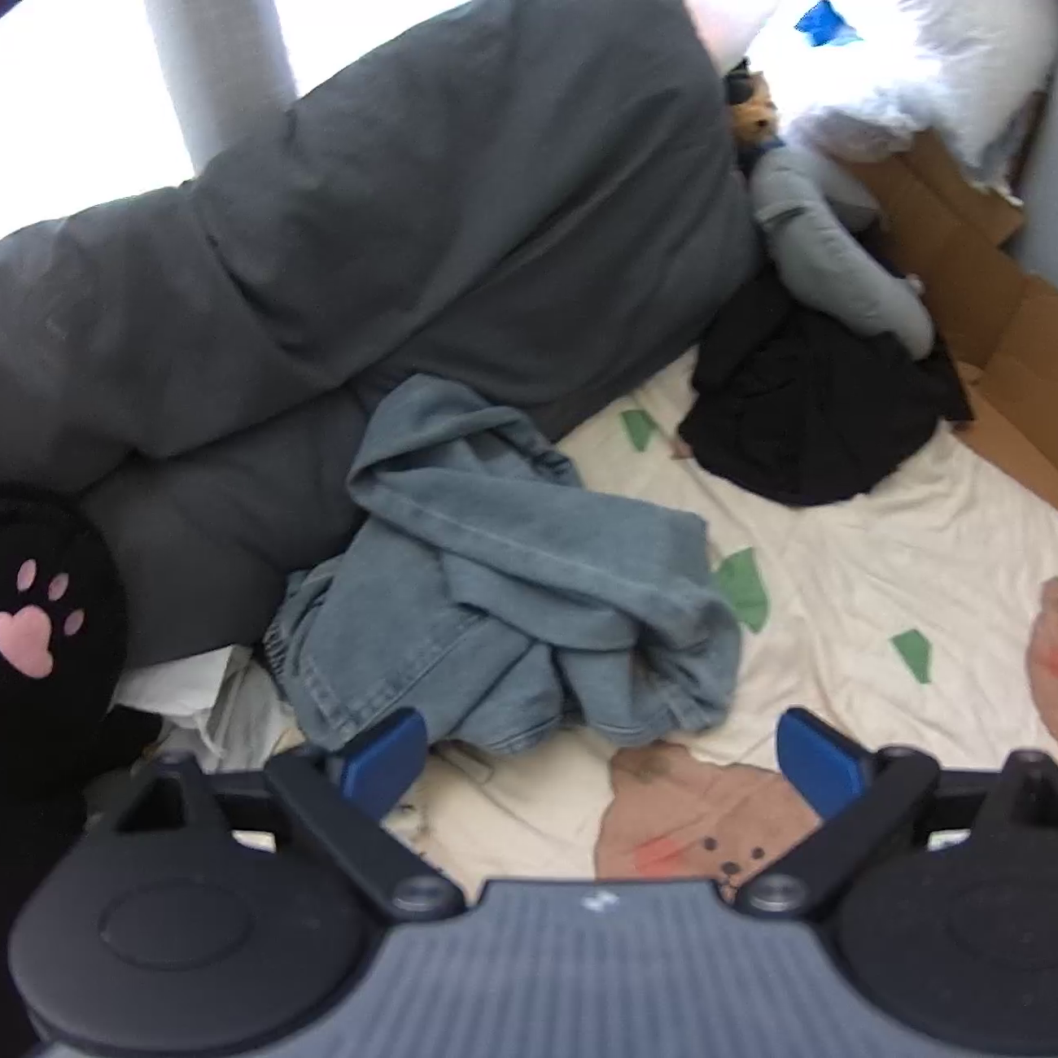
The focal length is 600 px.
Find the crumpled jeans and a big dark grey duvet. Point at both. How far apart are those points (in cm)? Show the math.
Crumpled jeans: at (518, 587), depth: about 44.5 cm
Big dark grey duvet: at (363, 245), depth: about 37.1 cm
Difference across the image: about 27.6 cm
Depth difference = 44.5 - 37.1 = 7.4 cm
Distance = sqrt(difference across the image^2 + depth difference^2) = sqrt(27.6^2 + 7.4^2) = 28.6 cm
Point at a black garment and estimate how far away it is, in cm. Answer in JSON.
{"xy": [810, 408], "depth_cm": 57.2}
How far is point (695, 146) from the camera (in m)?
0.475
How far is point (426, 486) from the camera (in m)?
0.446
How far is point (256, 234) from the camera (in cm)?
31.8
